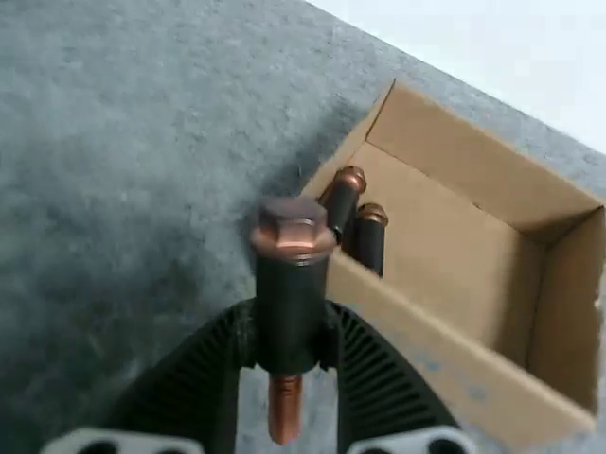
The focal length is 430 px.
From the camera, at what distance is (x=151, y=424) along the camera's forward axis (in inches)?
3.04

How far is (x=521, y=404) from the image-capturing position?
0.18 m

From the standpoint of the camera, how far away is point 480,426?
203mm

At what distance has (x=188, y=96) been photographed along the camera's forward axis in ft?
0.92

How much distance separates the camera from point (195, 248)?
21.5 cm

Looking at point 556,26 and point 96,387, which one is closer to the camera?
point 96,387

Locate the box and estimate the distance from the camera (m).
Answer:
(473, 370), 0.177 m

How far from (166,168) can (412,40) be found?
272mm

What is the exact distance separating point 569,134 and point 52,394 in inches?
17.53

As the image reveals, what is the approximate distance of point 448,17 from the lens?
0.37m

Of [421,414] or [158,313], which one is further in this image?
[158,313]

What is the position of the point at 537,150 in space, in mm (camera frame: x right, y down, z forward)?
(193, -67, 372)

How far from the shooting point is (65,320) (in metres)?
0.18

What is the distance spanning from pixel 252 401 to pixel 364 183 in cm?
13.8

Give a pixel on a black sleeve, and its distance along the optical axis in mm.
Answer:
[286, 294], 110 mm

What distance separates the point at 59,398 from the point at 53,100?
0.17m

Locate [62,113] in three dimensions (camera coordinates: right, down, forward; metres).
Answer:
(-0.141, -0.064, 0.240)

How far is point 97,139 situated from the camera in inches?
9.30

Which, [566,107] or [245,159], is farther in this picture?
[566,107]
